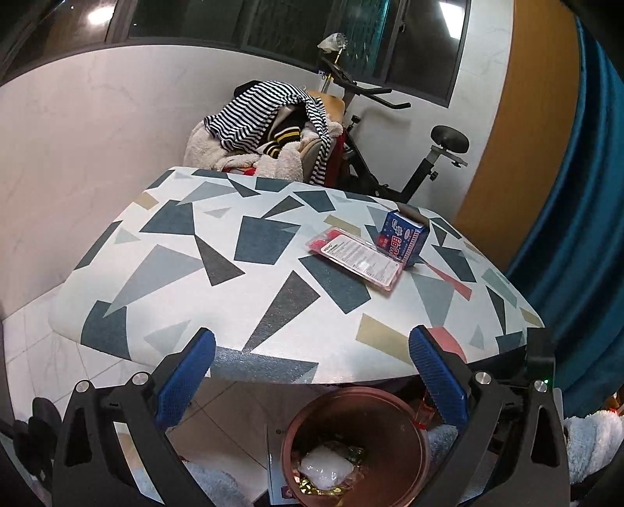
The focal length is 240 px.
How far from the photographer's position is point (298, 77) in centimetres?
122.8

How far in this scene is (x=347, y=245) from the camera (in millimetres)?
434

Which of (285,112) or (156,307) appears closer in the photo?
(156,307)

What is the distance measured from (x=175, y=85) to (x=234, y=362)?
44.12 inches

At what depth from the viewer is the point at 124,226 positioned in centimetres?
34.8

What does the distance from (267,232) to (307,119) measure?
0.664 m

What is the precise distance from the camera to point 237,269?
0.338 metres

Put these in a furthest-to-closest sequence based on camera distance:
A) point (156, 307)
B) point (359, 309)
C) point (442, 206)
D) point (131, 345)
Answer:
point (442, 206)
point (359, 309)
point (156, 307)
point (131, 345)

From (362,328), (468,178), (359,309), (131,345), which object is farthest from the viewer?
(468,178)

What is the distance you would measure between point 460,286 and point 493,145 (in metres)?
0.569

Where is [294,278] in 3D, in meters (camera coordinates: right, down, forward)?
(-0.023, 0.028, 0.350)

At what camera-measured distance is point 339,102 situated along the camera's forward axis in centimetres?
100.9

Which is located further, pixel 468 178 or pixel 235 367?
pixel 468 178

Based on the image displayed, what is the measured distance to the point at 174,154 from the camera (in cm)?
92.4

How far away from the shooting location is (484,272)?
1.652ft

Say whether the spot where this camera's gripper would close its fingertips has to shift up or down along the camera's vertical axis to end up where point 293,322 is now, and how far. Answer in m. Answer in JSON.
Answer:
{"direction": "down", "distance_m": 0.042}

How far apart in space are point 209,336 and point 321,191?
2.021ft

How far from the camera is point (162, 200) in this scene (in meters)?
0.446

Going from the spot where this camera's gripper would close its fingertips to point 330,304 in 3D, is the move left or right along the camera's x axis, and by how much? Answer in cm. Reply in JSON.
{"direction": "right", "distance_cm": 2.7}

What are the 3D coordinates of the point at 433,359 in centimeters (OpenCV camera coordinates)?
(5.2, 4.2, 8.6)

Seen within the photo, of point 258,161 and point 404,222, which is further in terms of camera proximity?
point 258,161

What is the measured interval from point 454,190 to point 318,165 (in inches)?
34.33

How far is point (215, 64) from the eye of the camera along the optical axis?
791 mm

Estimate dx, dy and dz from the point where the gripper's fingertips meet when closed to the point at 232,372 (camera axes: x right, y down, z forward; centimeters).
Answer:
(-8.1, 8.2, 9.0)

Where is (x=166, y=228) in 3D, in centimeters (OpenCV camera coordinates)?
(-26.0, -5.6, 37.6)

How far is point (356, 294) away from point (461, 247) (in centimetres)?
45.4

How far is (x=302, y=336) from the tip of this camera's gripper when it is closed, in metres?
0.152
